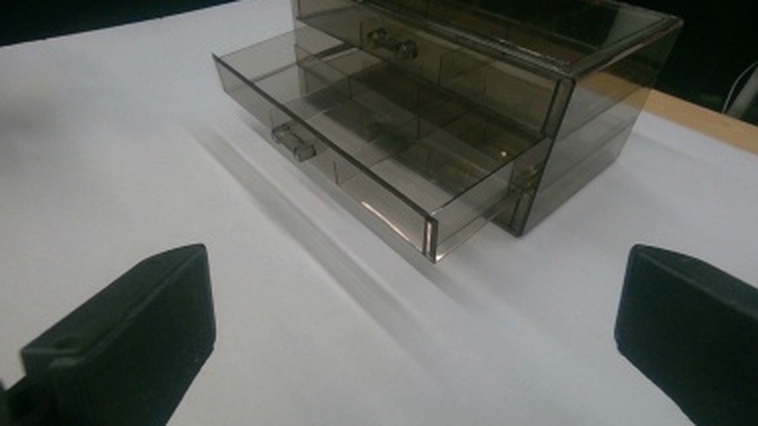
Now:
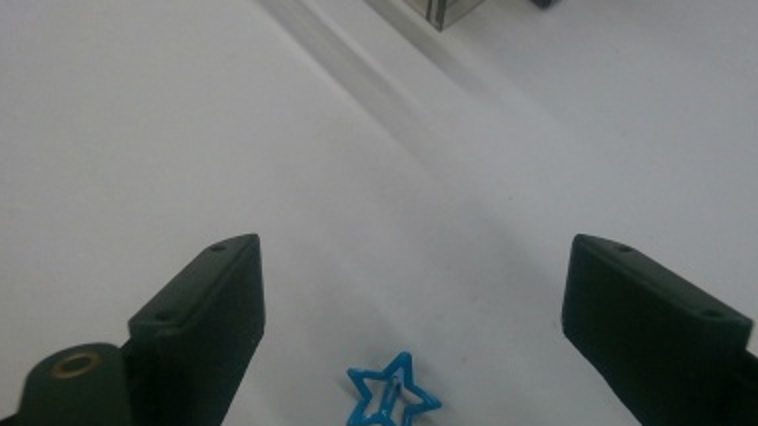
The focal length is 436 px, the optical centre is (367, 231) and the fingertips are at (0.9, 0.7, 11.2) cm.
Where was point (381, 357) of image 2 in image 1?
out of view
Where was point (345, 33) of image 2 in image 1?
[359, 260]
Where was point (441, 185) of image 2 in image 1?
[443, 388]
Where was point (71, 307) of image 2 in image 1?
out of view
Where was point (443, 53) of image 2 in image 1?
[440, 274]
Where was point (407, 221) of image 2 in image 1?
[413, 423]
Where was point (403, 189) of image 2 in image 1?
[409, 392]
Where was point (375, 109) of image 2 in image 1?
[384, 322]
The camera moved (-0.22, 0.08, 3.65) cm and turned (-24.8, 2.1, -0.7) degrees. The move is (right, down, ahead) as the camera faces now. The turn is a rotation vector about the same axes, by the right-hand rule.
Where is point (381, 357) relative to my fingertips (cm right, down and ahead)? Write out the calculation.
Same point in image 1: out of view, so can't triangulate
Depth by eye ≈ 15.3 cm
Right of the camera = (x − centre x) × depth / focal length = (381 − 367) × 15.3 / 436 = 0.5 cm
Down from the camera = (y − centre y) × depth / focal length = (357 − 231) × 15.3 / 436 = 4.4 cm
Offset = (right, down, depth) − fingertips = (0.5, 4.4, 15.3) − (0.9, 0.7, 11.2) = (-0.4, 3.7, 4.1) cm
Would closing now pinch that exact spot? no
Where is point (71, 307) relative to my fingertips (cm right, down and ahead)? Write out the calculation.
Same point in image 1: out of view, so can't triangulate
Depth by eye ≈ 15.3 cm
Right of the camera = (x − centre x) × depth / focal length = (71 − 367) × 15.3 / 436 = -10.4 cm
Down from the camera = (y − centre y) × depth / focal length = (307 − 231) × 15.3 / 436 = 2.7 cm
Offset = (right, down, depth) − fingertips = (-10.4, 2.7, 15.3) − (0.9, 0.7, 11.2) = (-11.3, 2.0, 4.1) cm
Would closing now pinch that exact spot? no
